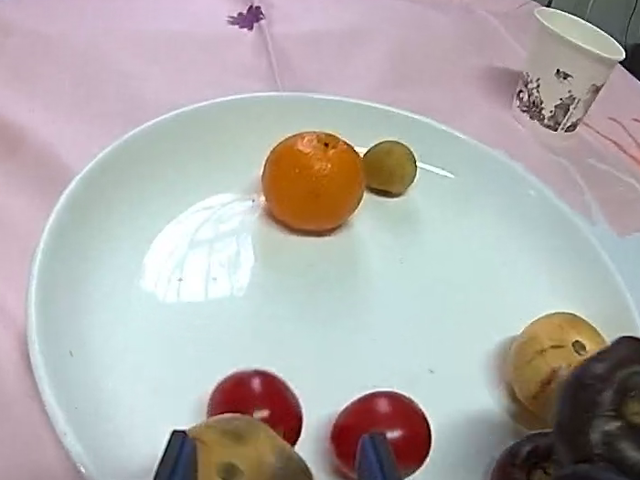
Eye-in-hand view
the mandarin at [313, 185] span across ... 0.046 m.
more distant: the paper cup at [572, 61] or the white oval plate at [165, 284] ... The paper cup.
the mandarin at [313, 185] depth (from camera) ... 0.237 m.
